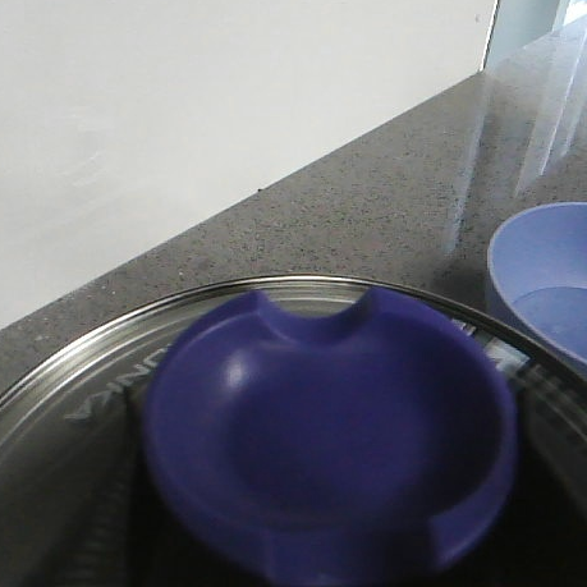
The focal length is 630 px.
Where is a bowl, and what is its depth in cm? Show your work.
Position in the image: (335, 449)
Edges: (143, 441), (515, 432)
Span in pixels = sqrt((515 - 143)^2 + (441 - 432)^2) = 372 px
True span: about 6.0 cm
Distance = focal length * true span / span in pixels = 630 * 6.0 / 372 = 10.2 cm
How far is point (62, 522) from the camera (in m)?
0.080
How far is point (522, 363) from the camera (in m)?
0.182
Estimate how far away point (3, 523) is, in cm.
7.1
